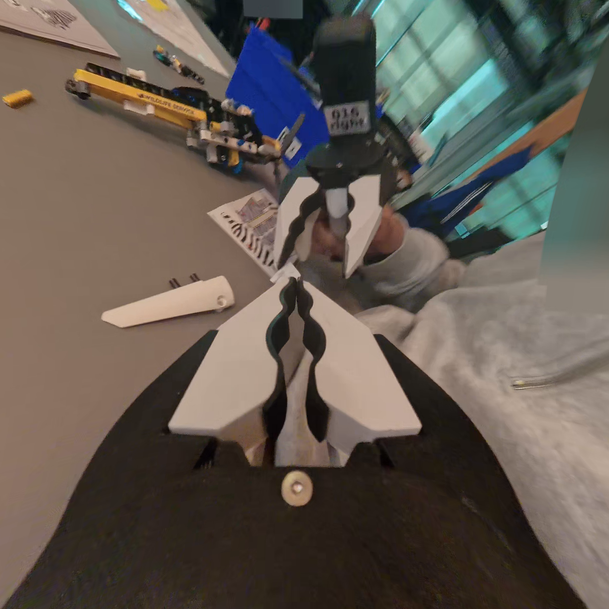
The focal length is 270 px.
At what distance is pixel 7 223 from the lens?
5.59 inches

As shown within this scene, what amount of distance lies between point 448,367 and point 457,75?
6.545 metres

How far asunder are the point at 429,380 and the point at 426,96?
6668 millimetres

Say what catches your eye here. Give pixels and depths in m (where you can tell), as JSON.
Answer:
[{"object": "small white sticker", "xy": [285, 273]}, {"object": "white tapered Lego panel", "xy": [170, 303], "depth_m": 0.177}, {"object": "blue bin", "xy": [273, 94], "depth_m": 0.442}, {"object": "grey table", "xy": [71, 214], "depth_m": 0.169}, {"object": "zebra-striped sticker sheet", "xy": [249, 224], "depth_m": 0.306}]

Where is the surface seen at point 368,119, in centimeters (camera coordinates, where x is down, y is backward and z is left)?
(-16.5, -24.0, -5.7)

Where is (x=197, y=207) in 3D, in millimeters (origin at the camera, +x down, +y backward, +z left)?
(-94, -259, 104)

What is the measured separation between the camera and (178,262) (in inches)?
8.22

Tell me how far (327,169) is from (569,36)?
547.2 cm

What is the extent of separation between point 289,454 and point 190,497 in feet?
0.488

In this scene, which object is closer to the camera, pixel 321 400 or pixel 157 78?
pixel 321 400

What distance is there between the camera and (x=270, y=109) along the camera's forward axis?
1.493 feet

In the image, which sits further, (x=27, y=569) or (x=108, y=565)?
(x=27, y=569)

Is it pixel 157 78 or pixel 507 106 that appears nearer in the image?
pixel 157 78

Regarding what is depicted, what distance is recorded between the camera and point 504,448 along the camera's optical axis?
0.142 metres

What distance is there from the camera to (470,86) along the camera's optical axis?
4.699 metres

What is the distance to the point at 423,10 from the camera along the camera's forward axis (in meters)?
4.543

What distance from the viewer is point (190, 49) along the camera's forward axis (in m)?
0.463

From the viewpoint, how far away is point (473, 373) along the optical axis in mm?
197
